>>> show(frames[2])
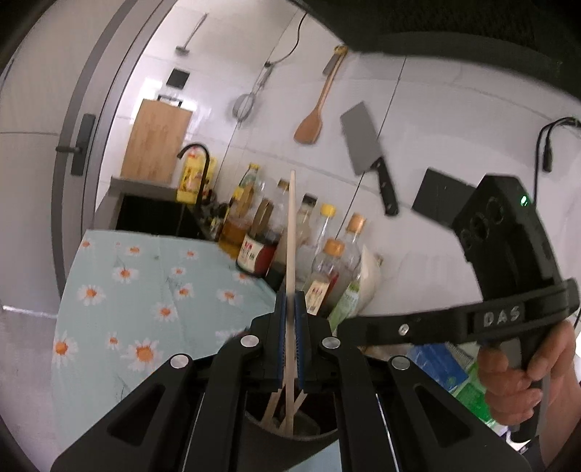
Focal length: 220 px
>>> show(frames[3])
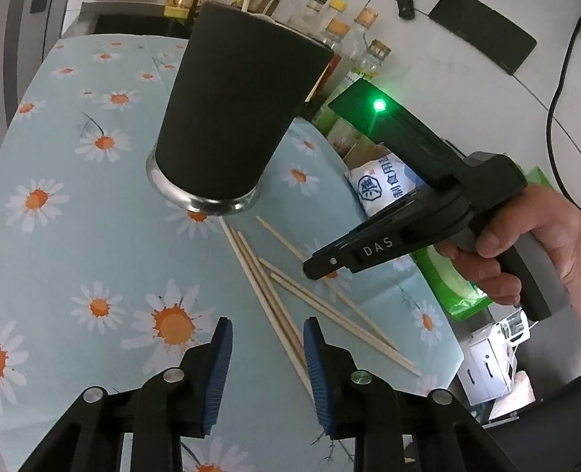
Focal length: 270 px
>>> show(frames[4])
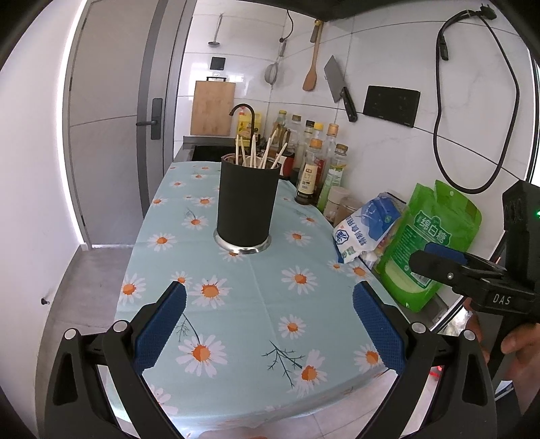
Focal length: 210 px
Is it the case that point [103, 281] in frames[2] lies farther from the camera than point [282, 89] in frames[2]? no
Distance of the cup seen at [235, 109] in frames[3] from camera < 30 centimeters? yes
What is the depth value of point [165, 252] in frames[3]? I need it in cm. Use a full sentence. The estimated depth of point [165, 252] in frames[3] from the camera is 18.8 centimeters.
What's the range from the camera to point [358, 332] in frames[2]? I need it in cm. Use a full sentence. Seen from the camera, point [358, 332] in frames[2] lies at a depth of 12.0 centimeters.
